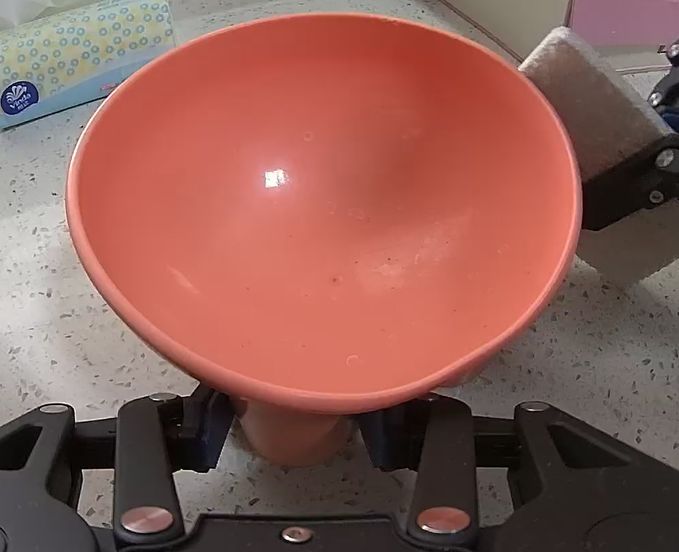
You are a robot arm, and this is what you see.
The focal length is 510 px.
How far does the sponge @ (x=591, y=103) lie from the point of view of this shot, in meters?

0.15 meters.

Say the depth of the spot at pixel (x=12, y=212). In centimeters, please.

23 centimeters.

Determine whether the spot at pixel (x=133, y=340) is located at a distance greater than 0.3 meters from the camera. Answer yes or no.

No.

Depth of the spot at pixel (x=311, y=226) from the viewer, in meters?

0.17 meters.

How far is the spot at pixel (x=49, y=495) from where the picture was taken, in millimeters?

62 millimeters.

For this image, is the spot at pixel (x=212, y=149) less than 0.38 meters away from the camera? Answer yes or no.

Yes.

